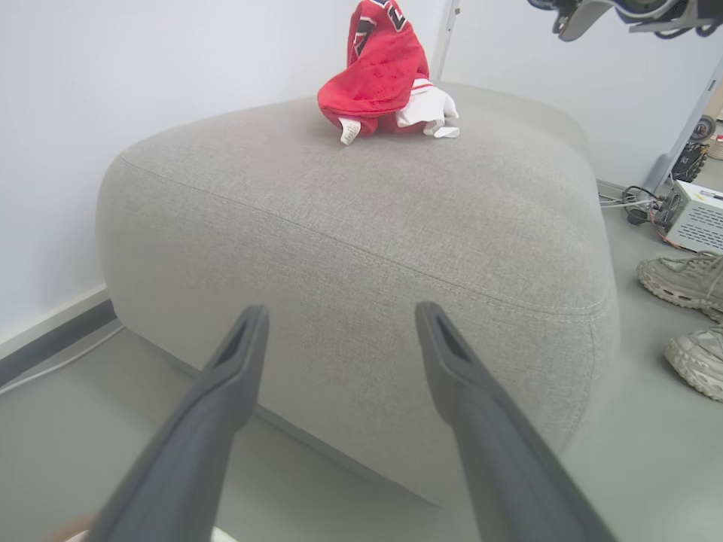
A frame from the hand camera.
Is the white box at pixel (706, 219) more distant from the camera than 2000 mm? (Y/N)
N.
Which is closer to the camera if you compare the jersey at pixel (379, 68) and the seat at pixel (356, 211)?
The seat, by the look of it.
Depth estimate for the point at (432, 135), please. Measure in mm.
Maybe 447 mm.
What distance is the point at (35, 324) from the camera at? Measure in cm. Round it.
Around 52 cm.
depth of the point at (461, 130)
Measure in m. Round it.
0.49 m or so.
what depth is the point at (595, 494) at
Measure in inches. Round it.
Its depth is about 19 in.
